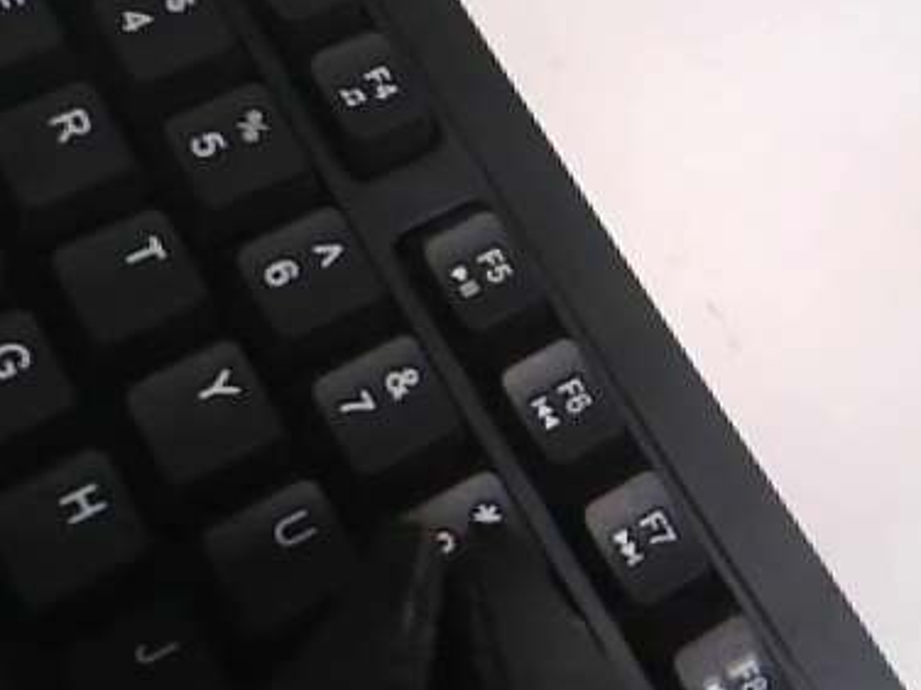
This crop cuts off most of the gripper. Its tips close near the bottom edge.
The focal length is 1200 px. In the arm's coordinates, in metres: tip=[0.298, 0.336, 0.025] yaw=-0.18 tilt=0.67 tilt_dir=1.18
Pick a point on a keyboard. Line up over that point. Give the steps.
Keyboard: pixel (121, 250)
Spot straight below the gripper: (412, 677)
Offset right in the picture ≈ -0.036 m
Offset up in the picture ≈ 0.049 m
Picture right, in the arm's axes = (cos(yaw), sin(yaw)) = (cos(-0.18), sin(-0.18)) = (0.984, -0.179)
Picture up, in the arm's axes = (-sin(yaw), cos(yaw)) = (0.179, 0.984)
Move = offset right × picture right + offset up × picture up = -0.036 × (0.984, -0.179) + 0.049 × (0.179, 0.984) = (-0.027, 0.055) m
Goal = tip + move = (0.298, 0.336) + (-0.027, 0.055) = (0.271, 0.391) m
Distance to move = √((-0.027)² + 0.055²) = 0.061 m
Lined up before moving (within 0.02 m)? 0.061 ≥ 0.02, so no
